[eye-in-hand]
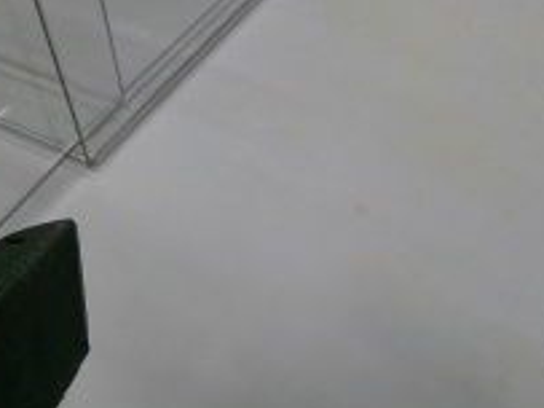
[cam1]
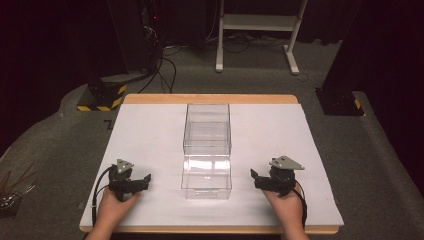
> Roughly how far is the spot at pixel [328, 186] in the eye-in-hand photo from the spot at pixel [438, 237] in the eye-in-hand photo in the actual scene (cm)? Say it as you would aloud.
Four centimetres.
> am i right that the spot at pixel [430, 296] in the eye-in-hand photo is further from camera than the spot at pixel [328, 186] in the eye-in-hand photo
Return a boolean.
False
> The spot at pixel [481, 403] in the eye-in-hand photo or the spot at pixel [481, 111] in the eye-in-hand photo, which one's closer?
The spot at pixel [481, 403] in the eye-in-hand photo.
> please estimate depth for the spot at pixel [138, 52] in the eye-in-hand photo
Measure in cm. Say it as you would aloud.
Twenty-four centimetres.
